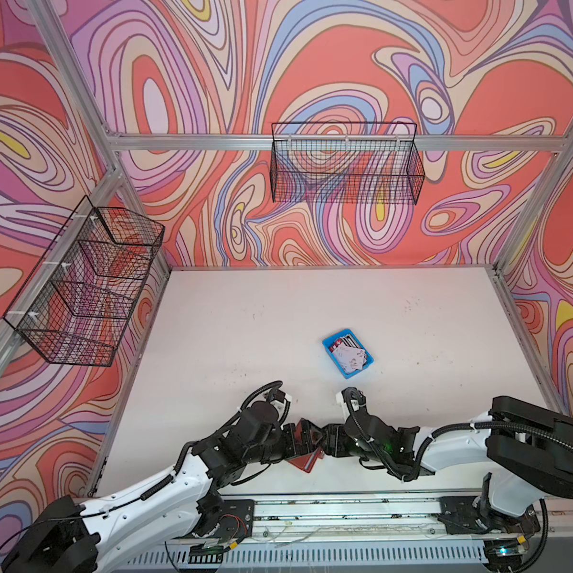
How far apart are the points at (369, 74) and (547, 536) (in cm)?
108.3
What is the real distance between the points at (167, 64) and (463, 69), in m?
0.69
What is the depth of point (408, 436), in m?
0.67
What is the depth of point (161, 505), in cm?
50.7
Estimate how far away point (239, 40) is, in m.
0.78
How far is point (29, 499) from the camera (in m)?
0.67
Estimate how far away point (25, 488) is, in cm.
65.9
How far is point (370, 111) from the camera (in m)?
0.90
